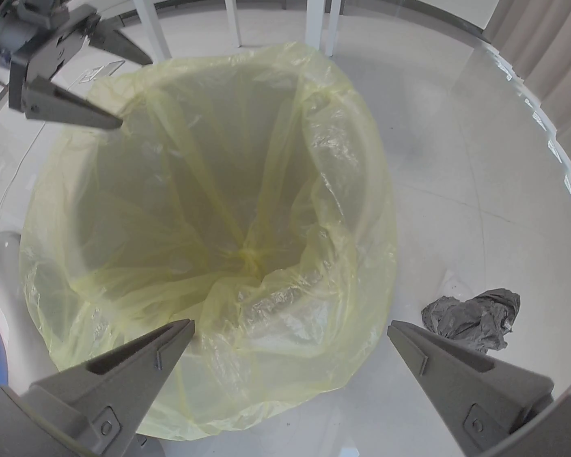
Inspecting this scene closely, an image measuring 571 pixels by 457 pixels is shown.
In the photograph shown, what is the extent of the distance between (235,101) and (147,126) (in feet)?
0.293

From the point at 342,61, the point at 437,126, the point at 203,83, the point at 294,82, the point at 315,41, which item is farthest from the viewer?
the point at 342,61

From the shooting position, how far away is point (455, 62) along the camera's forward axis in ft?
2.065

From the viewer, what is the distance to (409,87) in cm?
51.6

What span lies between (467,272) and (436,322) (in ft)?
0.493

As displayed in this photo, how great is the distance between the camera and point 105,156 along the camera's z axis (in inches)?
5.87

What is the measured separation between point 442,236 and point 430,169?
0.530 feet

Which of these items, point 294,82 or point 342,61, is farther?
point 342,61

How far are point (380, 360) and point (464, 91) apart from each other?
0.917m

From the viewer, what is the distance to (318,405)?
0.868 feet

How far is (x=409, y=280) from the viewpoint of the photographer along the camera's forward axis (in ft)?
1.068

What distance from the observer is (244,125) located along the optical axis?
20.5cm

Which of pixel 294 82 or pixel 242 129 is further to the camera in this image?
pixel 242 129

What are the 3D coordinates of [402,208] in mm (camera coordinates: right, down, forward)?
(226, -37, 371)

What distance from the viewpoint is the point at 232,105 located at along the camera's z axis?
7.32 inches

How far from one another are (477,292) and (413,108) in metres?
0.495

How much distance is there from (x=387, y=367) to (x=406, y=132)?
505 millimetres

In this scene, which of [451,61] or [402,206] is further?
[451,61]

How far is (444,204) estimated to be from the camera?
1.223 feet

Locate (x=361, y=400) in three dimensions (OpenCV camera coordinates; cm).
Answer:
(11.9, 27.3, 26.4)

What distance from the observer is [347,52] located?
59.0cm

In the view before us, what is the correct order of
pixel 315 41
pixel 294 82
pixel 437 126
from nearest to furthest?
pixel 294 82, pixel 315 41, pixel 437 126

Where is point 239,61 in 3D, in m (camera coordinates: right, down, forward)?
(-0.037, -0.132, 0.137)
